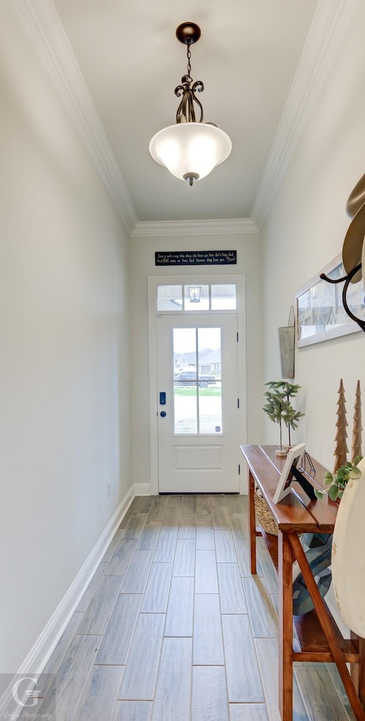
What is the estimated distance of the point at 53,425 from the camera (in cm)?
183

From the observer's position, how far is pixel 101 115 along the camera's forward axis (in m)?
2.27

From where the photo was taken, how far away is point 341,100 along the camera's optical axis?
1657mm

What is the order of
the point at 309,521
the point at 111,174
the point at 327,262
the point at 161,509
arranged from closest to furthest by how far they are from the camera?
the point at 309,521, the point at 327,262, the point at 111,174, the point at 161,509

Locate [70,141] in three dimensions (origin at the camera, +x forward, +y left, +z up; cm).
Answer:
(213, 62, 121)

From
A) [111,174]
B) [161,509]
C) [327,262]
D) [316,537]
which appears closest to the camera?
[316,537]

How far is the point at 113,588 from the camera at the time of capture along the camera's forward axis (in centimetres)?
221

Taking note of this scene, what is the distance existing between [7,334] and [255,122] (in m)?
2.00

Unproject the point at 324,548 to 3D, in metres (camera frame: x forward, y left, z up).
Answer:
(1.54, -0.57, -0.75)

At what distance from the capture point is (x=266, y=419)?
368 centimetres

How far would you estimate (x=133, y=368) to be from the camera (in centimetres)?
390

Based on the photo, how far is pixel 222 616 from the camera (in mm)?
1943

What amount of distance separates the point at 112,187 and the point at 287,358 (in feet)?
6.11

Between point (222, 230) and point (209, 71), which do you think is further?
point (222, 230)

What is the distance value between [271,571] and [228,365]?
195cm

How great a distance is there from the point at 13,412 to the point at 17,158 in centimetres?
99

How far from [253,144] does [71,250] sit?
1450mm

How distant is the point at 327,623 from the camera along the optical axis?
4.22ft

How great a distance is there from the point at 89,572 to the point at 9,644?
3.18 ft

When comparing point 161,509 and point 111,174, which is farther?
point 161,509

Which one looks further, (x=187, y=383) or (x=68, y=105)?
(x=187, y=383)

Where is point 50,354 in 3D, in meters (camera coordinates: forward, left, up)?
(1.79, 0.61, 0.03)

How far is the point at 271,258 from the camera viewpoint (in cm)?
334
